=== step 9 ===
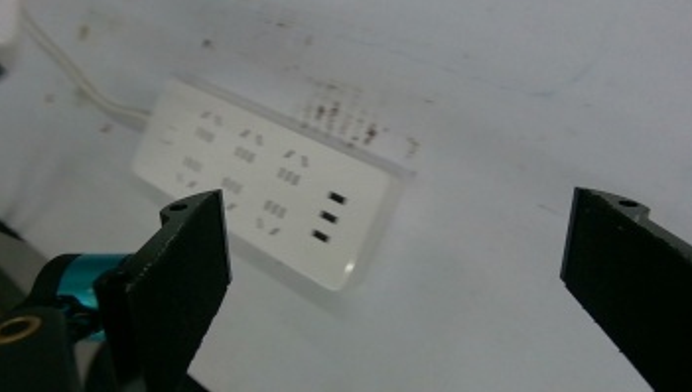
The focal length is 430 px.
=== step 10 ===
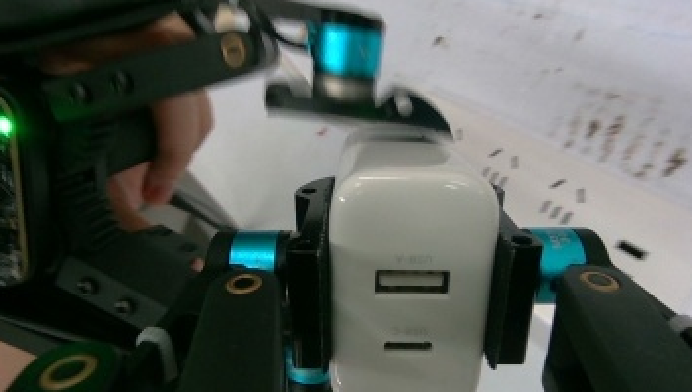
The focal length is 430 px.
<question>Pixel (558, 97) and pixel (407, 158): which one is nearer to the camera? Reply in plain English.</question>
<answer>Pixel (407, 158), I think.</answer>
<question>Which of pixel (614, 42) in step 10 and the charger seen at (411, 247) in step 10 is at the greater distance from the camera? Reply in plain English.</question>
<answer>Pixel (614, 42) in step 10 is the more distant one.</answer>
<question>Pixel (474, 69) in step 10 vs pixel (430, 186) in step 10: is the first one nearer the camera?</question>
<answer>nope</answer>
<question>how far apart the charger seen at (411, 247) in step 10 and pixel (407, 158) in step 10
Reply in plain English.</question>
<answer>1.7 centimeters or so.</answer>
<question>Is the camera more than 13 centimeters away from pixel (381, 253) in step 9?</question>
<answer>yep</answer>
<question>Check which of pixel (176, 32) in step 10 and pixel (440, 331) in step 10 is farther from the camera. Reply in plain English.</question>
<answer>That would be pixel (176, 32) in step 10.</answer>
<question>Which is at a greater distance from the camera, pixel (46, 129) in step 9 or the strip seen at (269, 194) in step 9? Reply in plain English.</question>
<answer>The more distant is pixel (46, 129) in step 9.</answer>
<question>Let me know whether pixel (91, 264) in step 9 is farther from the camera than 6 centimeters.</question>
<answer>yep</answer>
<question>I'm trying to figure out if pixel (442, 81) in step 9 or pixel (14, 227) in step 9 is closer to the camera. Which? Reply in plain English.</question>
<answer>Pixel (442, 81) in step 9 is closer to the camera.</answer>
